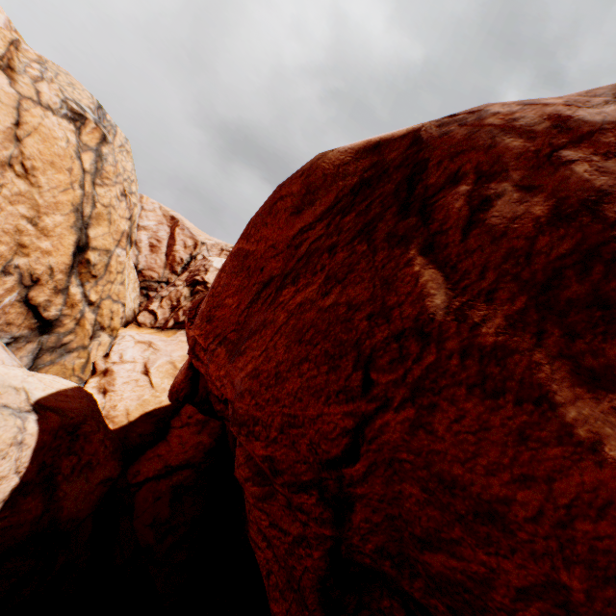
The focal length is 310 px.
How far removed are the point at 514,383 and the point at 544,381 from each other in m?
0.25

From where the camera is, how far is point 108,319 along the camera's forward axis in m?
22.9

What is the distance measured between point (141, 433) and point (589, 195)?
2479 centimetres

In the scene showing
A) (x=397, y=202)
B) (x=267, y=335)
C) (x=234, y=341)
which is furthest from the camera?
(x=234, y=341)

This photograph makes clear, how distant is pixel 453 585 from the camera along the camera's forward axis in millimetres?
3389

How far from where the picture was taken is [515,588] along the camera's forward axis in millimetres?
2912

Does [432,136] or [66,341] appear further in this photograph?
[66,341]

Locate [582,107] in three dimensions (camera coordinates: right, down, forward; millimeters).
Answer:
(3855, -2815, 4320)

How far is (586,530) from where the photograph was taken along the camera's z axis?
260 cm

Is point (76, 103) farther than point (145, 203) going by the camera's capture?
No

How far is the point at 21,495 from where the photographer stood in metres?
6.43

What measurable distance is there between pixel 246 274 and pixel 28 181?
17282 millimetres

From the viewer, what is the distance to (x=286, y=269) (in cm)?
579

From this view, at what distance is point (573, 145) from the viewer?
4.08 metres

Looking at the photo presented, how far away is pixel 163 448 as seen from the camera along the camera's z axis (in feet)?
68.1

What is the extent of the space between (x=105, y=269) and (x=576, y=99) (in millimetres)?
25204

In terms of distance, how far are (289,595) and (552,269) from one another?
6583 mm

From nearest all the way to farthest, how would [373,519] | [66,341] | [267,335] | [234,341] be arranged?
[373,519] < [267,335] < [234,341] < [66,341]

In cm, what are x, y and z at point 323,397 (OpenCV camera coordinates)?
(23, 127, 439)

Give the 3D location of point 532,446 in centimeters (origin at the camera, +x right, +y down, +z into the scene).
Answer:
(209, 128, 286)

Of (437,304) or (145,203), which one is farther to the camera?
(145,203)

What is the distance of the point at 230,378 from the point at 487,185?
5.48 m

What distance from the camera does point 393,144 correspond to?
18.5ft
